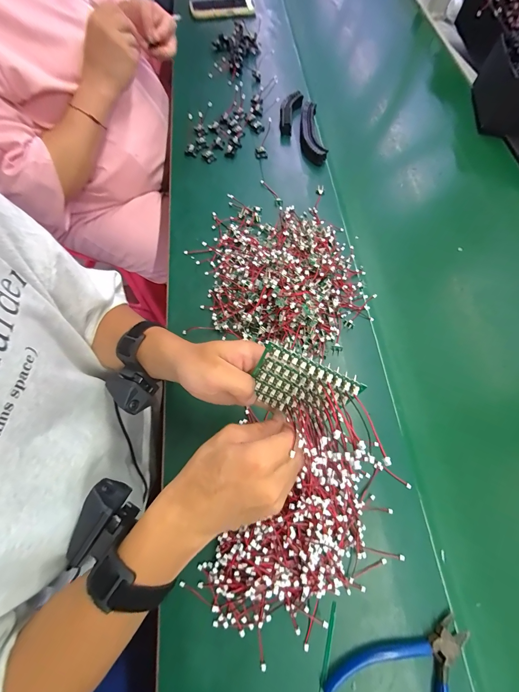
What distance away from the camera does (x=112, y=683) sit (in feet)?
1.613

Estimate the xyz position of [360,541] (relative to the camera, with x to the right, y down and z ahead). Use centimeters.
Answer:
(11.0, 21.2, 31.6)

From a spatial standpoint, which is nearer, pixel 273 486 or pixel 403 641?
pixel 273 486

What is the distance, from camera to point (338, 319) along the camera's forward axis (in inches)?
16.50

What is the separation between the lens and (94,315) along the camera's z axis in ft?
1.138

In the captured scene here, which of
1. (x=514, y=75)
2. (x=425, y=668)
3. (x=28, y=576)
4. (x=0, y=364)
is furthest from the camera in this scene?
(x=514, y=75)

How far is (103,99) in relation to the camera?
514mm

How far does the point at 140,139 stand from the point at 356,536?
31.75 inches

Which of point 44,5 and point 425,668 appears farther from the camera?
point 44,5

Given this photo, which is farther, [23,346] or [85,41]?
[85,41]

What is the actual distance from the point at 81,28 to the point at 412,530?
906 mm

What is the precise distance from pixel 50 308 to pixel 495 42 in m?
1.020

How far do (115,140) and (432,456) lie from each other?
0.828 meters

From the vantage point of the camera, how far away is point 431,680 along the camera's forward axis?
27.6 centimetres

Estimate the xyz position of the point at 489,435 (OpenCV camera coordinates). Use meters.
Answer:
(0.351, 0.137, 0.444)

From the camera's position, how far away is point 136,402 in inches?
12.16

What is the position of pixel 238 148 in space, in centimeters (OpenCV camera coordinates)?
(-4.1, -38.7, 57.1)

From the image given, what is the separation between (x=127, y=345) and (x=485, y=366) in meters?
0.567

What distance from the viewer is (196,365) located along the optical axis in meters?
0.257

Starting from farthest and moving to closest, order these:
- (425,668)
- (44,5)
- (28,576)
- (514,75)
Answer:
(514,75) → (44,5) → (425,668) → (28,576)

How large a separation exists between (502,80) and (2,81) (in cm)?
91.8

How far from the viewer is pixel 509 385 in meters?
0.470

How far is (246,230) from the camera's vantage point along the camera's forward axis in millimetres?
483
